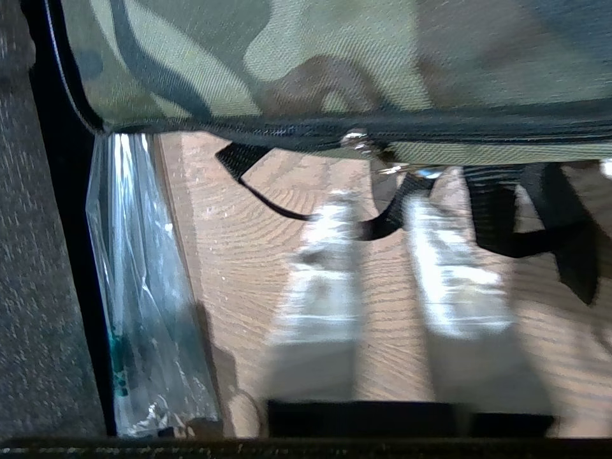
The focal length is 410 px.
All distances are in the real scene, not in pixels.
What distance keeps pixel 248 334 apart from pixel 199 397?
14.1cm

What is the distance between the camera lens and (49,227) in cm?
53.2

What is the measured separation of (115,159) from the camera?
527 mm

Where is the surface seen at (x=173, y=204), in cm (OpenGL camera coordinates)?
(-16.6, 3.1, -54.1)

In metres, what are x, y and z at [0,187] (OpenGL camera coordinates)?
(-0.338, 0.046, -0.491)

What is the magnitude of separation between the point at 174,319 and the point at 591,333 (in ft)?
1.56

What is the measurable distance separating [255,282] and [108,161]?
240 millimetres

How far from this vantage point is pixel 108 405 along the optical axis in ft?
2.01

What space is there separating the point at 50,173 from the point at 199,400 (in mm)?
341

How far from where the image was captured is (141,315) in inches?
21.82

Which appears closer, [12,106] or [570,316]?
[570,316]

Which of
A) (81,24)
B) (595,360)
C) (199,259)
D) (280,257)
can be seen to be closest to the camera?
(81,24)

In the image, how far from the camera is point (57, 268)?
543 millimetres

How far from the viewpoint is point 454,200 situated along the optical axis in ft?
0.89

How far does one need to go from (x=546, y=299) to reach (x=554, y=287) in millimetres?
11

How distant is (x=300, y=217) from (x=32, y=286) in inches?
14.07

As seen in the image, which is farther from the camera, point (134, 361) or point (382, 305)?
point (134, 361)

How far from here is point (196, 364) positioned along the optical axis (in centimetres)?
56.6

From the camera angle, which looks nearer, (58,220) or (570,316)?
(570,316)

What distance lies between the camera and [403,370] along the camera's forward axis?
34.7 cm

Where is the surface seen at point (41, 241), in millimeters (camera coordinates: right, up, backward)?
(-316, -15, -528)

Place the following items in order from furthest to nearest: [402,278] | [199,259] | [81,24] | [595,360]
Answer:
[199,259]
[402,278]
[595,360]
[81,24]

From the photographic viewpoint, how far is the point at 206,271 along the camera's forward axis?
20.73 inches
